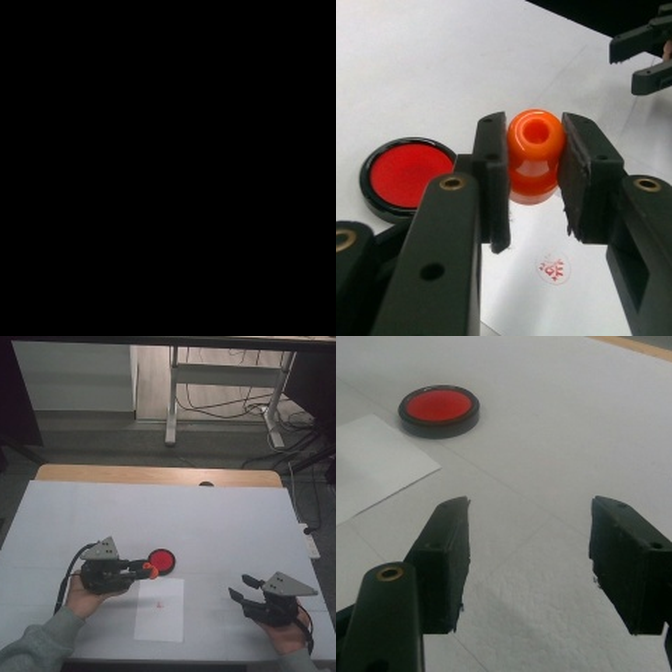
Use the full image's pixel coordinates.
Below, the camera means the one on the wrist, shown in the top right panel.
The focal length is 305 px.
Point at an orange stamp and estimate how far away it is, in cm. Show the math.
Location: (535, 154)
Opposite edges: (536, 109), (536, 203)
Size in pixels = 203 - 109 = 94 px
Actual size ≈ 3.4 cm
Distance = focal length × actual size / size in pixels = 305 × 3.4 / 94 = 11.0 cm
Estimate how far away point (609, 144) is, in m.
0.089
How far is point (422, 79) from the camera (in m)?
0.294
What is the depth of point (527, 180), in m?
0.106
